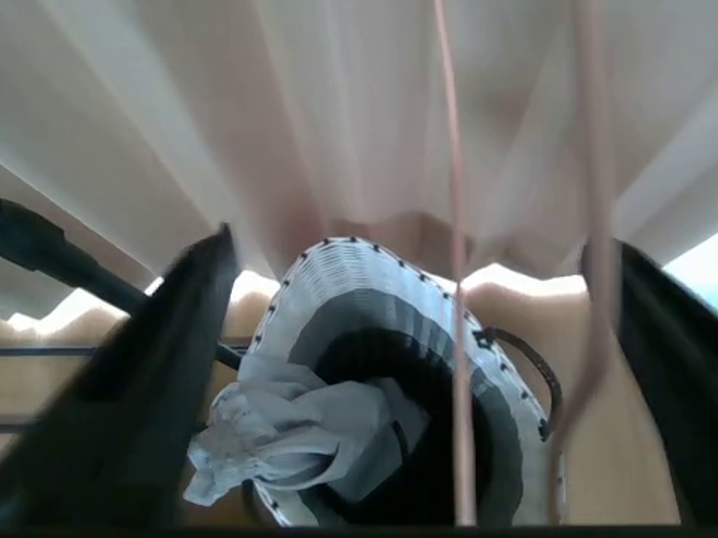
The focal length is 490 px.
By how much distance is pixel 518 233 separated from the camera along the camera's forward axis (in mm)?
861

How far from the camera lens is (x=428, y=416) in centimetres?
94.6

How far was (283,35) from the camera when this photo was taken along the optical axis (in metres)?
0.428

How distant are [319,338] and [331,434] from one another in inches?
8.79

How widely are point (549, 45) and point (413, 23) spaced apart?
5.29 inches

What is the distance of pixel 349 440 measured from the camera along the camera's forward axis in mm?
622

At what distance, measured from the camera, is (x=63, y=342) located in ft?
3.318

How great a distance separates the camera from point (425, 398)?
953 millimetres

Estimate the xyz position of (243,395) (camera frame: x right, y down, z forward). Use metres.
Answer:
(-0.126, 0.138, 0.533)

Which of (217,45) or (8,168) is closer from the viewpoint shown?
(217,45)

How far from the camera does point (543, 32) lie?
1.420 feet

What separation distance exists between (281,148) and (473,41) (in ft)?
0.888

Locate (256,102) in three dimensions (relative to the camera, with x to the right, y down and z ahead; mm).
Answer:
(-108, -177, 520)

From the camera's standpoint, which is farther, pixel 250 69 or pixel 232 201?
pixel 232 201

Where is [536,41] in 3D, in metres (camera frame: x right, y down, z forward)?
(0.165, -0.213, 0.445)

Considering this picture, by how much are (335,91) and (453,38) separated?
0.134 metres

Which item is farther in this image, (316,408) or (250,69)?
(316,408)

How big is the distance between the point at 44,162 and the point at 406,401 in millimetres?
704

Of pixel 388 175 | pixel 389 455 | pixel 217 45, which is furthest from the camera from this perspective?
pixel 389 455

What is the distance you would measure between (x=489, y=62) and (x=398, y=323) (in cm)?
48.4

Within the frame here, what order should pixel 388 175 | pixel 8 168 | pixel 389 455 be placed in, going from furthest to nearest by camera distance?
pixel 389 455, pixel 388 175, pixel 8 168

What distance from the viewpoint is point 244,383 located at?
55.8cm

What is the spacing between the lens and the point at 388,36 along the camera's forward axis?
1.433ft
